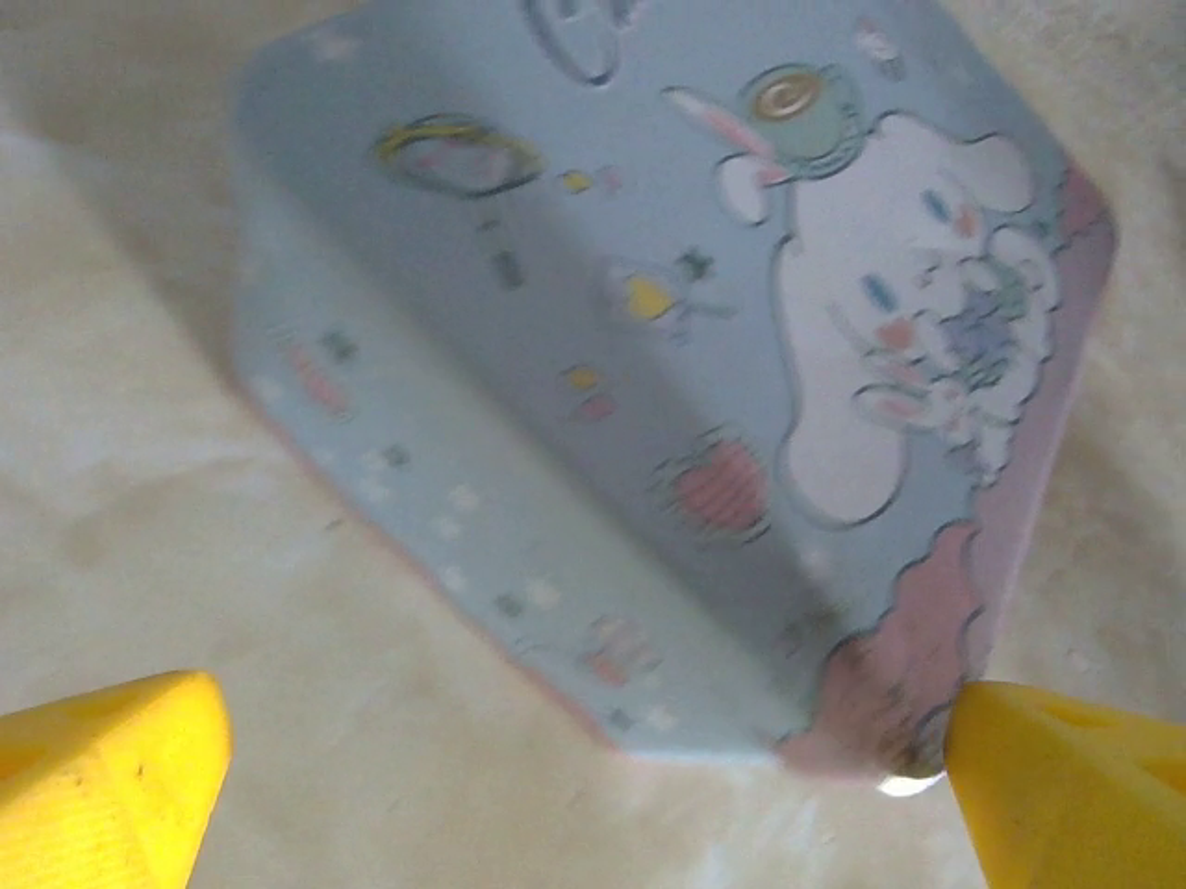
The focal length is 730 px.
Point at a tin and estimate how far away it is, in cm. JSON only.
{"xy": [630, 354], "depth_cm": 9.9}
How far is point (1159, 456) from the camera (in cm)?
30.8
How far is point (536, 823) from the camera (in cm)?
14.3
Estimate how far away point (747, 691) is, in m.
0.104
